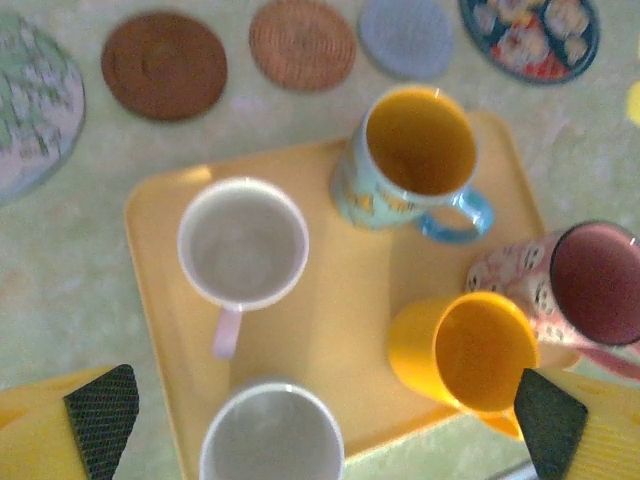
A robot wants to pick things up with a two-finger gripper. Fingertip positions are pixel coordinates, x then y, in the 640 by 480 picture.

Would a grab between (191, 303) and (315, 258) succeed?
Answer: Yes

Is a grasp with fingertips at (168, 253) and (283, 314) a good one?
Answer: Yes

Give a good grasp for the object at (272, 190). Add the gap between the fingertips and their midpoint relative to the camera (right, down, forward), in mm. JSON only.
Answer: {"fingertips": [[176, 268], [309, 269]], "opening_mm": 90, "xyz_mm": [-52, 20, 270]}

